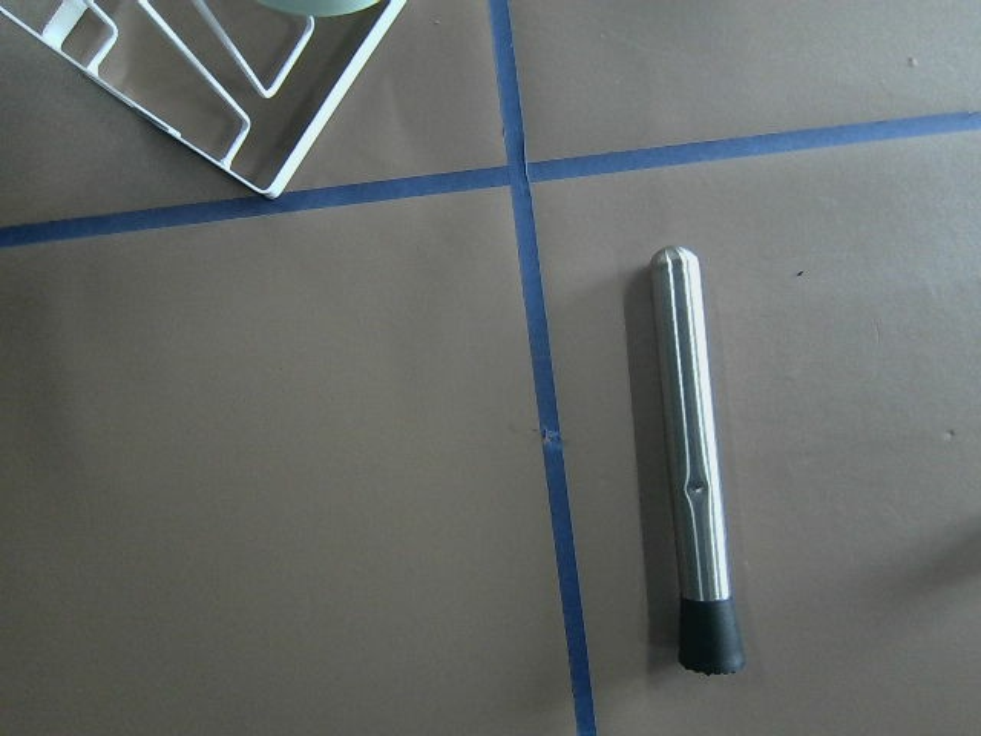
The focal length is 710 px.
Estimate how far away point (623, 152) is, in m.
0.358
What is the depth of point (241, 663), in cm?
36.0
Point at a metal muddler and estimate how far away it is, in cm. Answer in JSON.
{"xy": [710, 643], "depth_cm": 34.7}
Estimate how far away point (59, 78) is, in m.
0.348
